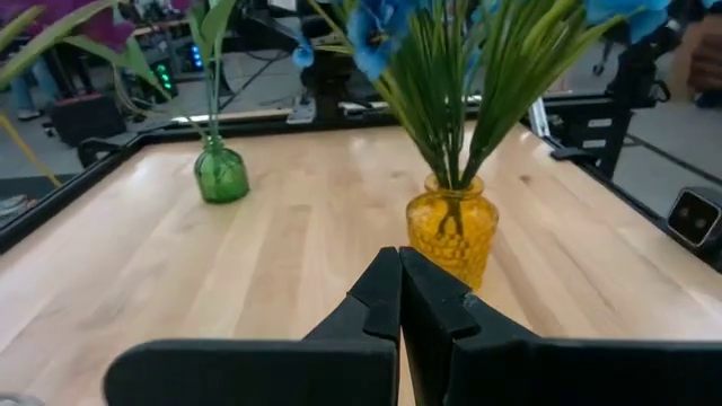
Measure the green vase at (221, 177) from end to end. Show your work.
Physical size: about 7.8 cm
Edges: (212, 144), (228, 201)
Apparent size = sqrt((228 - 212)^2 + (201 - 144)^2) = 59 px
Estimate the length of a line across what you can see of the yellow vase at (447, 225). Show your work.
Physical size: about 6.8 cm
Edges: (407, 215), (492, 237)
Apparent size = sqrt((492 - 407)^2 + (237 - 215)^2) = 88 px
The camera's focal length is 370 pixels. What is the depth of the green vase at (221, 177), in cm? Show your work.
Depth = focal length * physical size / apparent size = 370 * 7.8 / 59 = 48.9 cm
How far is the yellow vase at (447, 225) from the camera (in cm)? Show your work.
Depth = focal length * physical size / apparent size = 370 * 6.8 / 88 = 28.6 cm
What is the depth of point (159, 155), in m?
0.67
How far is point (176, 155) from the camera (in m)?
0.66
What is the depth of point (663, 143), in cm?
268.9
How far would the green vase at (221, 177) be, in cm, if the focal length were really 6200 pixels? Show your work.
Depth = focal length * physical size / apparent size = 6200 * 7.8 / 59 = 819.7 cm
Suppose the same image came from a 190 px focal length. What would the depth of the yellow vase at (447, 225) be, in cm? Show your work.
Depth = focal length * physical size / apparent size = 190 * 6.8 / 88 = 14.7 cm
